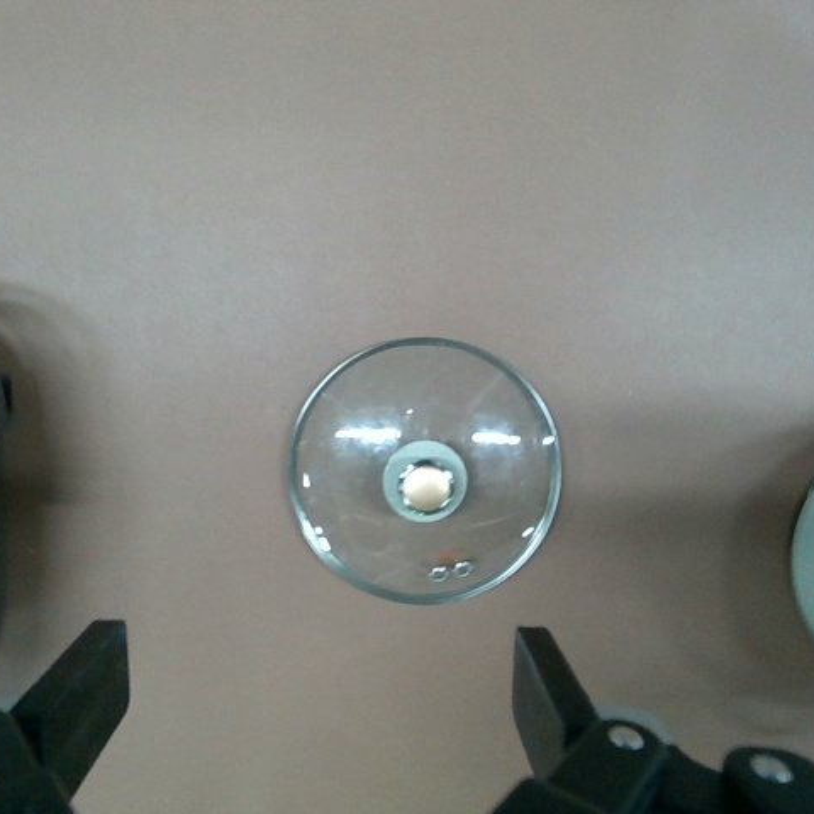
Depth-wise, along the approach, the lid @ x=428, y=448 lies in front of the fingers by 38.8 centimetres.
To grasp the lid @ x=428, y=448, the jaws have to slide right.
